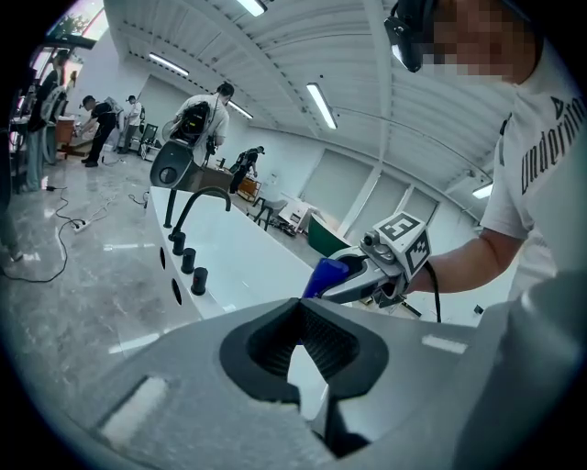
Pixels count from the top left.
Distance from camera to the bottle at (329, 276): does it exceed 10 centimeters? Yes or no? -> Yes
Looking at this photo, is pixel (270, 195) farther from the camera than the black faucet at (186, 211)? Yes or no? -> Yes
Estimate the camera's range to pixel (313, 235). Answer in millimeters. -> 3375
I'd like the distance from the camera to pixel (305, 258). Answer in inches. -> 107.6
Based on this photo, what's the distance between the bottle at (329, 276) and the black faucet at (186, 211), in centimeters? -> 58.0
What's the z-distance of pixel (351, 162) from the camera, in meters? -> 3.627
